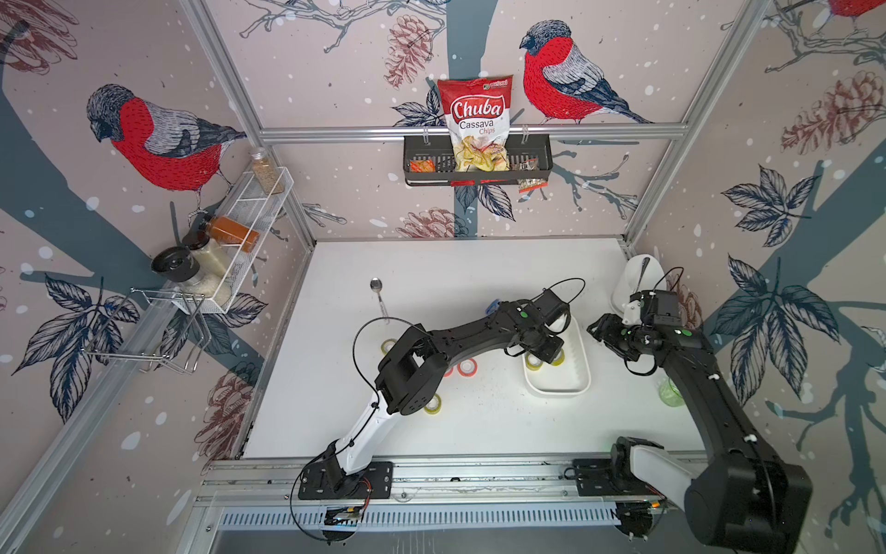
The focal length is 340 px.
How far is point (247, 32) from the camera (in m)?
0.778
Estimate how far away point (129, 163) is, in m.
0.603
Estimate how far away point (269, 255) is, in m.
1.017
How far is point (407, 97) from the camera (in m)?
0.903
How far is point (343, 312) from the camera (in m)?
1.030
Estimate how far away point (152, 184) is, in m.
0.650
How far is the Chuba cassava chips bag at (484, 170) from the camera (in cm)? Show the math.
Endpoints: (457, 171), (510, 169)
Physical span ≈ 14.1 cm
Span in pixels = sqrt((510 - 457)^2 + (171 - 169)^2) = 53 px
Distance from the camera = focal length * physical span / span in pixels = 340 * 14.1 / 53 = 90.5 cm
